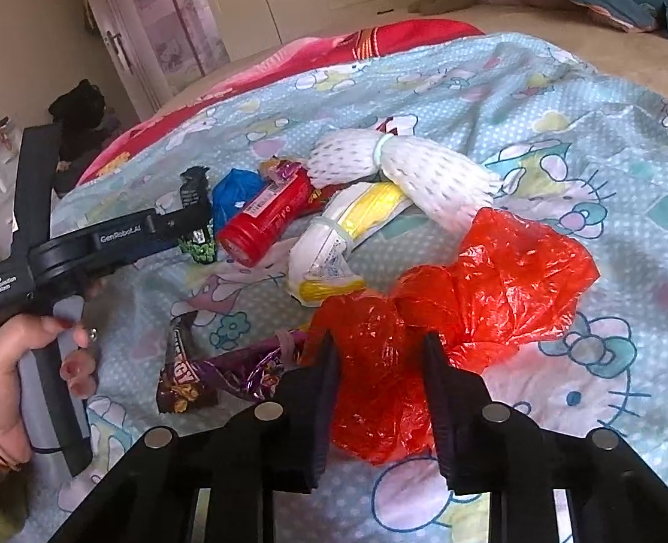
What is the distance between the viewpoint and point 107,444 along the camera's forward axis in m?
0.164

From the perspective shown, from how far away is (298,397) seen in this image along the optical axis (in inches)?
3.57

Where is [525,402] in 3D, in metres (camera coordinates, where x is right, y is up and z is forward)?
(0.077, -0.056, 0.130)

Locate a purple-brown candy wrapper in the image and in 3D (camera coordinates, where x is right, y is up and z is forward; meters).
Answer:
[217,374], at (-0.054, -0.047, 0.160)

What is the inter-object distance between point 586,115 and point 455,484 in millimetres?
316

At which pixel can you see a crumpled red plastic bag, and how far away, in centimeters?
(481,290), 13.7 centimeters

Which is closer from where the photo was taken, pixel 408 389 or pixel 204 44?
pixel 408 389

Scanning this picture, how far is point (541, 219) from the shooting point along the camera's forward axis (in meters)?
0.209

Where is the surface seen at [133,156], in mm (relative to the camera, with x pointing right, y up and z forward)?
(-372, 200, 577)

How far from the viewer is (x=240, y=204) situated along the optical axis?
296mm

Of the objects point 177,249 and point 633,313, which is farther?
point 177,249

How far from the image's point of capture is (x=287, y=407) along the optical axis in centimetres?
8.7

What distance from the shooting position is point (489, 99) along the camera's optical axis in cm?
31.0

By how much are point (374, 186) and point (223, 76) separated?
4.160 feet

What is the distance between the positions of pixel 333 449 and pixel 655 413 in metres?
0.134

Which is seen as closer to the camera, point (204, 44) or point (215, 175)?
point (215, 175)

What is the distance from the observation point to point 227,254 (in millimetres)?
277

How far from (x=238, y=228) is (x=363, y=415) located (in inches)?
6.80

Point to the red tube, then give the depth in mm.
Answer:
[265,218], 259 mm

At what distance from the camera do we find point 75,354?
188 millimetres
